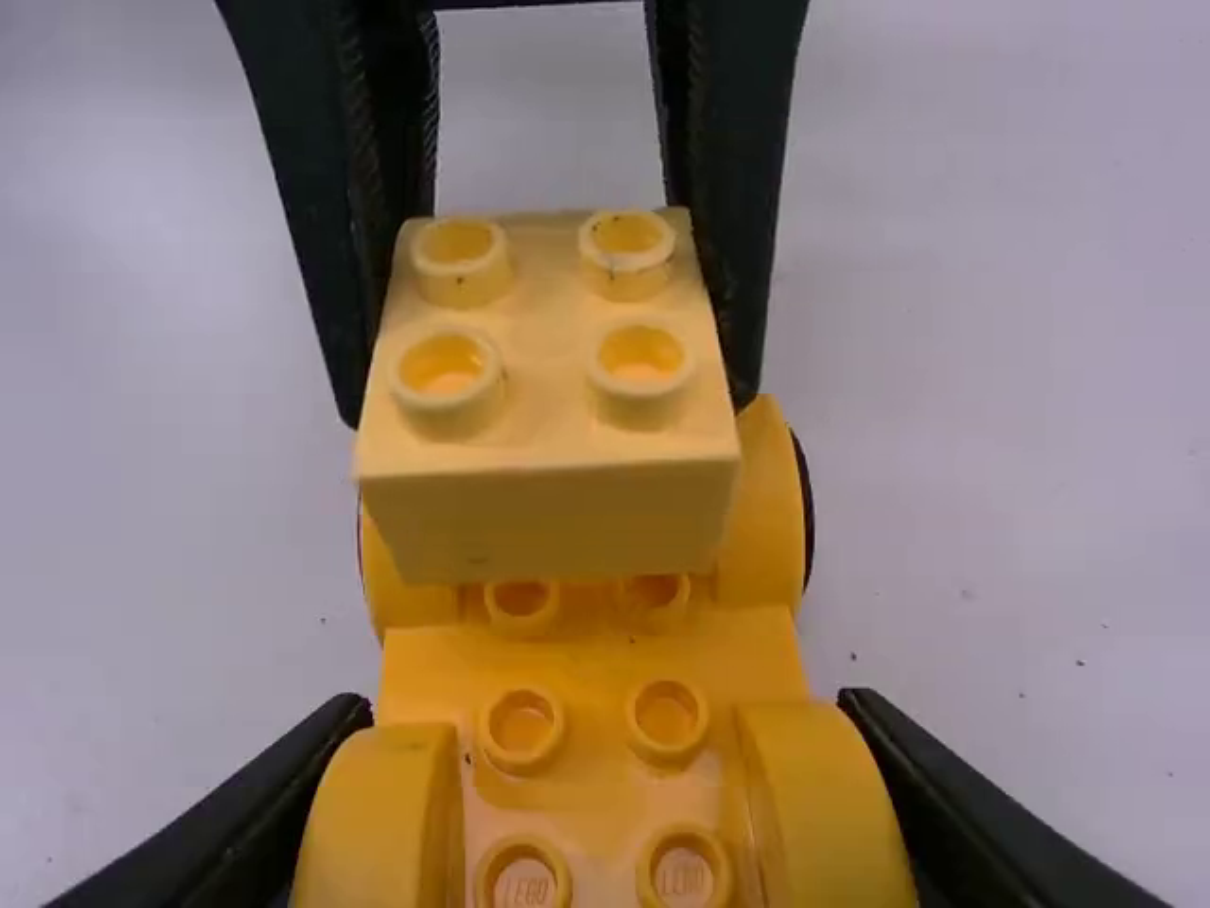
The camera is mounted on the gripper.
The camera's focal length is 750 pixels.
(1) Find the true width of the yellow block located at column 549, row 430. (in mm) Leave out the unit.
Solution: 33
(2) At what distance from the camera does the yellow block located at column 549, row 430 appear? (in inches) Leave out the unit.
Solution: 2.6
